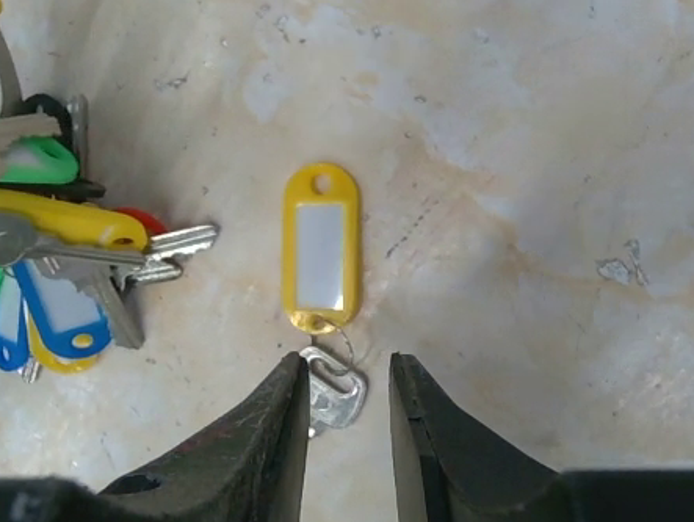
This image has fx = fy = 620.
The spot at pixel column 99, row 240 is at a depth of 174 millimetres.
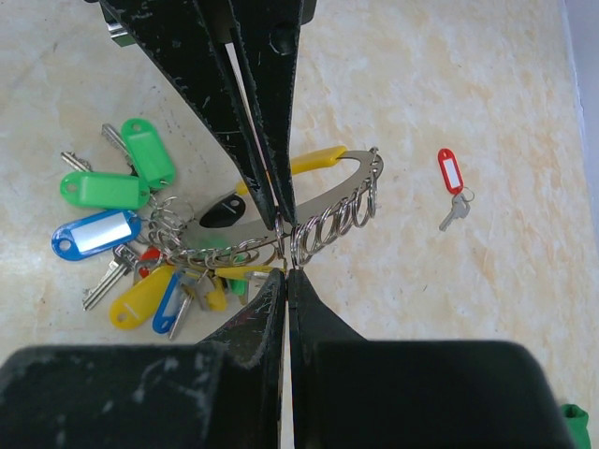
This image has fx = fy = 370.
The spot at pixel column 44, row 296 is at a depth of 204 millimetres.
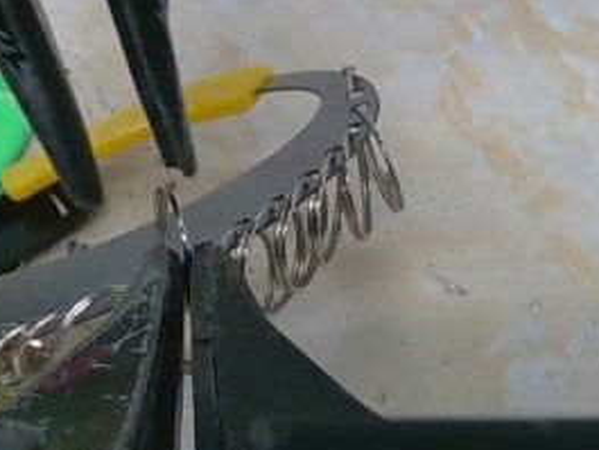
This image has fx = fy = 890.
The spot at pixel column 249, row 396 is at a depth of 86 millimetres.
